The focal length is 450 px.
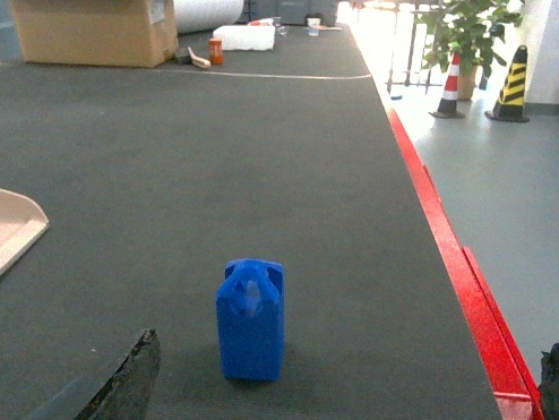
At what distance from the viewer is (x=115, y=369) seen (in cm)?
8.2

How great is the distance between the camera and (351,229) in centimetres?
56.7

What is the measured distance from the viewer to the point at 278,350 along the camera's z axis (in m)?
0.335

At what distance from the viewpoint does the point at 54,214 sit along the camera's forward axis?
0.593m

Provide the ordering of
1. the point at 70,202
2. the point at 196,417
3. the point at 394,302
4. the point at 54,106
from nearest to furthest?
the point at 196,417 → the point at 394,302 → the point at 70,202 → the point at 54,106

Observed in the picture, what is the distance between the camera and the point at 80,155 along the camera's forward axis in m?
0.794

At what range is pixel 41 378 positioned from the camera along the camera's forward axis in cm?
35.2

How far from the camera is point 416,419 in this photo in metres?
0.314

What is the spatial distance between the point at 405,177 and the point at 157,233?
39.7 centimetres

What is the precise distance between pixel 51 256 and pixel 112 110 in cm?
61.4

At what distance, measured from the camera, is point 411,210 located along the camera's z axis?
61.9 centimetres

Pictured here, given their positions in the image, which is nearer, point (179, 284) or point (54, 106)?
point (179, 284)

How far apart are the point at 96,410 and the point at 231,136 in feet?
2.759

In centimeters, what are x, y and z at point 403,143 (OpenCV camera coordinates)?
(24.2, -13.0, 87.1)

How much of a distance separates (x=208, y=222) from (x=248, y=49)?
58.08 inches

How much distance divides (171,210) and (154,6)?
1097 mm

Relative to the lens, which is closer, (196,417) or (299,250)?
(196,417)

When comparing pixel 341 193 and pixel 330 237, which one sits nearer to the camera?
pixel 330 237

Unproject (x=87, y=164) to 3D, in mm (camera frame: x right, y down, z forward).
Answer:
(-315, -75, 758)

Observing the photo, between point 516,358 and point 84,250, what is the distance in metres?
0.451

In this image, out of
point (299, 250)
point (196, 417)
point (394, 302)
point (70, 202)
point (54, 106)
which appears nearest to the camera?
point (196, 417)

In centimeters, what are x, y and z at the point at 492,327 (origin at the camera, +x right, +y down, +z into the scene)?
(19.6, 10.8, 40.5)

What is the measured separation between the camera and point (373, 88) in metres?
1.265
